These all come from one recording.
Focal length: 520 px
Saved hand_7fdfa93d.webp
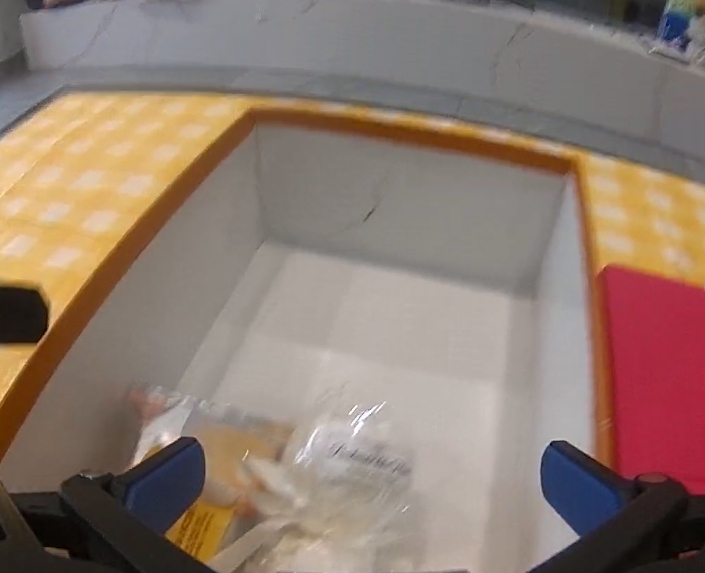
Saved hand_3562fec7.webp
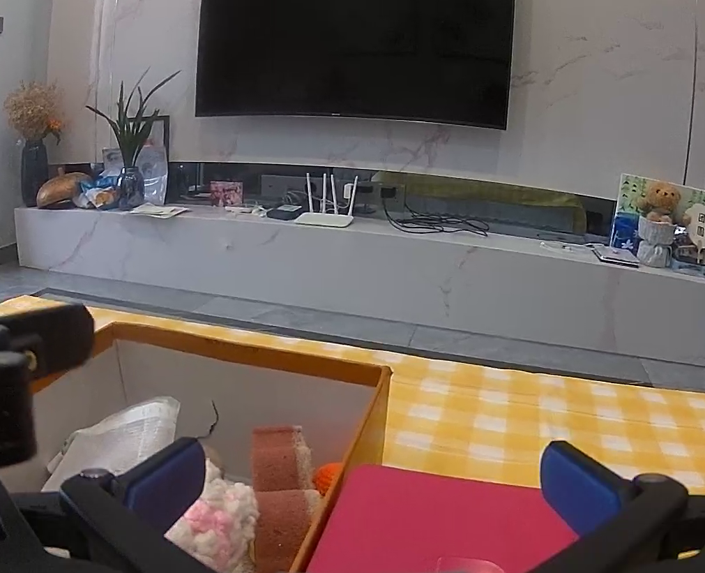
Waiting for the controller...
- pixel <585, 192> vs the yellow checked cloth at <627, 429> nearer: The yellow checked cloth at <627, 429>
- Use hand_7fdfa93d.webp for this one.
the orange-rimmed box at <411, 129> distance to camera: 30 cm
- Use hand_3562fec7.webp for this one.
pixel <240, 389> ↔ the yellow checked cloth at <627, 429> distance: 36 cm
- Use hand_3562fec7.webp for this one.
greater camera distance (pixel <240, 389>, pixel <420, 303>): Pixel <420, 303>
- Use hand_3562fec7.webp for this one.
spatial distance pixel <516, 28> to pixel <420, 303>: 102 cm
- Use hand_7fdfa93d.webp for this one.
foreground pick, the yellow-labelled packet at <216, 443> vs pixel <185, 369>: The yellow-labelled packet at <216, 443>
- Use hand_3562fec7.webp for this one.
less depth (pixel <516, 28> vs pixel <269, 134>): Pixel <516, 28>
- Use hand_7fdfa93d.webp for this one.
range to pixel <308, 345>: 32 cm
